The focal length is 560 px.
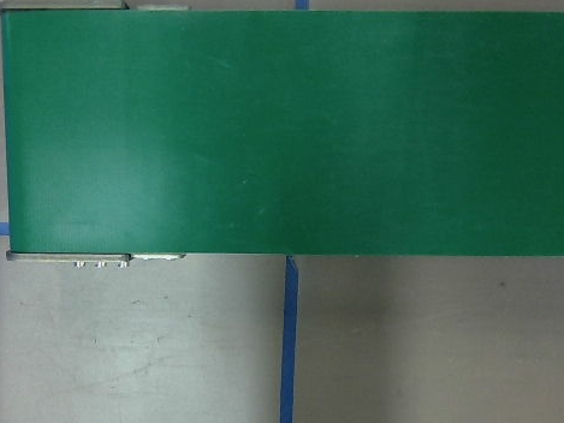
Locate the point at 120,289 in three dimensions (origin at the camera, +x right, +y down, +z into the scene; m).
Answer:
(-0.124, 0.059, 0.419)

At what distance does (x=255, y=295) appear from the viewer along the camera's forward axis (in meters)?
0.425

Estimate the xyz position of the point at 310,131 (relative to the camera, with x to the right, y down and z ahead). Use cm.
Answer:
(1.8, -4.9, 35.1)

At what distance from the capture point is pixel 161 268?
0.420 meters

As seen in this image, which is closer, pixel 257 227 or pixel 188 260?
pixel 257 227

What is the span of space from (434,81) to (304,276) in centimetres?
16.7

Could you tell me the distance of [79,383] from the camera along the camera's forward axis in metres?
0.422

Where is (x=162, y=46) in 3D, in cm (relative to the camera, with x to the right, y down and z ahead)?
(-7.3, -10.1, 34.4)

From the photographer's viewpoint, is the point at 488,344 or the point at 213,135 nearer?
the point at 213,135

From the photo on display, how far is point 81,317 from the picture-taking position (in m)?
0.419

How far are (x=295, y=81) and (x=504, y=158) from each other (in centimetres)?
13.9

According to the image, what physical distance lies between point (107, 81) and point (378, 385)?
297 mm

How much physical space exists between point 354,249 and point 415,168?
0.206ft

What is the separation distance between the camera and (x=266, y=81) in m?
0.348

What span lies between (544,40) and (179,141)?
0.231 metres

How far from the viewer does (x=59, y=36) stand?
34.1 cm

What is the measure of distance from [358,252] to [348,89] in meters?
0.101

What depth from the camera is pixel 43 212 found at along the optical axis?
13.57 inches

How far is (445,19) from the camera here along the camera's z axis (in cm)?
35.2

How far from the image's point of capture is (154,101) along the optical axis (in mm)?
346
